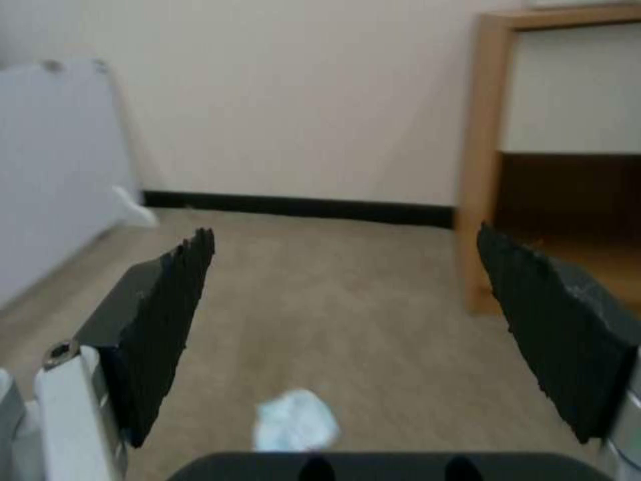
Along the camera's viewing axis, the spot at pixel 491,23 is 62.9 centimeters out.
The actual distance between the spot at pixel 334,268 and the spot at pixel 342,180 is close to 24.7 centimeters.
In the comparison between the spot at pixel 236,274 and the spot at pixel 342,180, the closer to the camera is the spot at pixel 236,274.
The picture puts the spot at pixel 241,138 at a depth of 104.6 centimeters.
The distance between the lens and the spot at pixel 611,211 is 83.6 centimeters.
